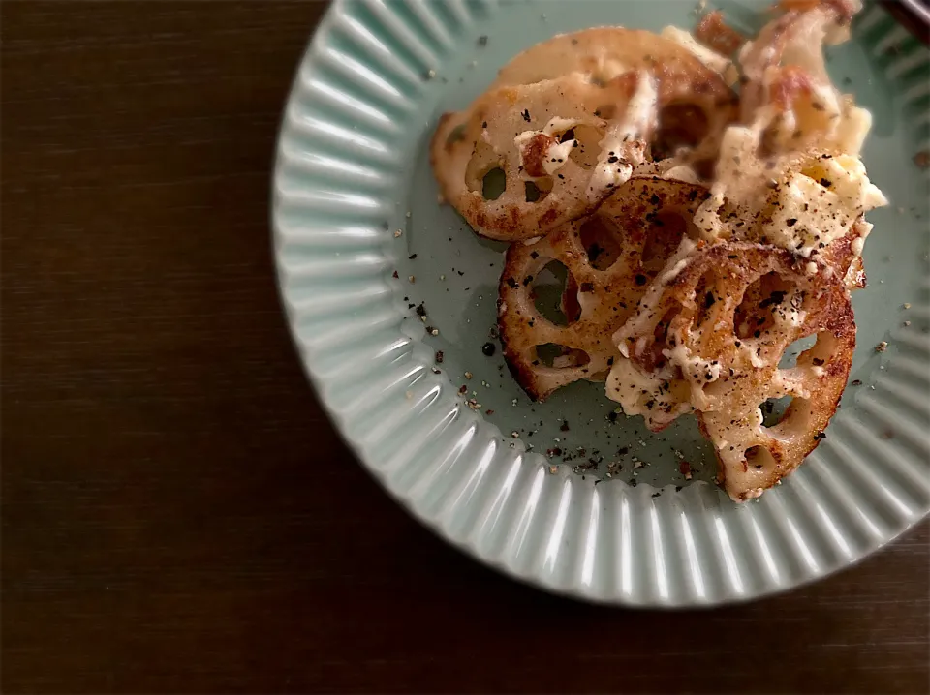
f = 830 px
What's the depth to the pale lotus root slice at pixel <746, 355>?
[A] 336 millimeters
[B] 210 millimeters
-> B
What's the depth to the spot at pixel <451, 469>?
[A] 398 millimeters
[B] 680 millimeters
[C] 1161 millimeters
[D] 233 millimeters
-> D
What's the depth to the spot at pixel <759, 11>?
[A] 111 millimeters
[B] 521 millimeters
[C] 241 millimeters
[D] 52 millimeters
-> C
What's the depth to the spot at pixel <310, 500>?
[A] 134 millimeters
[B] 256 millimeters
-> B
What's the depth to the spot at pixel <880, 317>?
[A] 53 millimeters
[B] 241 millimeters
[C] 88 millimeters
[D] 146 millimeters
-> B
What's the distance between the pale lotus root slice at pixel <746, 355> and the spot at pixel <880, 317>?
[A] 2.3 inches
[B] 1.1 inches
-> A
